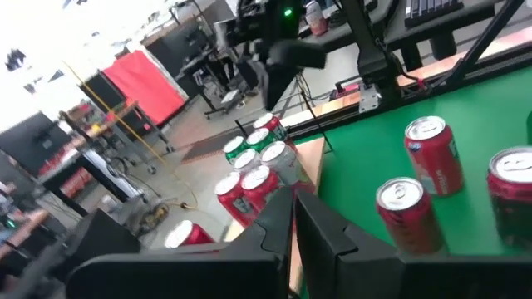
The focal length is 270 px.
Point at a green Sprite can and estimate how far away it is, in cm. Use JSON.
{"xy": [235, 146], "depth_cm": 60.3}
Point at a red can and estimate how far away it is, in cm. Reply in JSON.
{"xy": [510, 163], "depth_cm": 28.7}
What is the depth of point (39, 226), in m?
2.292
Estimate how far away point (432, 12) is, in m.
0.804
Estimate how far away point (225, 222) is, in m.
2.193
